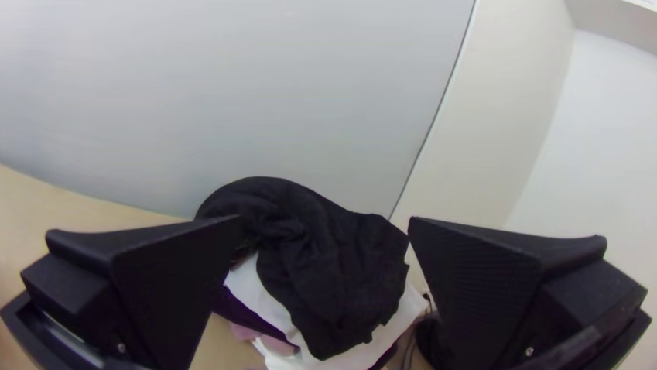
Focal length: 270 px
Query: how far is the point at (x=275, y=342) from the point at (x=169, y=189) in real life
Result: Best guess: 15.7 in.
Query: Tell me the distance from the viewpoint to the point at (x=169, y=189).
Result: That's 19.7 in.
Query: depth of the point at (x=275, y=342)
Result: Estimated at 11.0 in.
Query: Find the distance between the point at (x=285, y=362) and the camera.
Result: It's 10.6 in away.
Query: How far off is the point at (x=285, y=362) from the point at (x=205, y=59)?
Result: That's roughly 19.7 in.
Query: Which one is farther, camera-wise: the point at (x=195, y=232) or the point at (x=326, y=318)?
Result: I think the point at (x=326, y=318).
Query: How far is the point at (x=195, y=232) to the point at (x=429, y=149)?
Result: About 29.4 in apart.
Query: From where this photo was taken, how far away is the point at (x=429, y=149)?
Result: Close to 28.8 in.
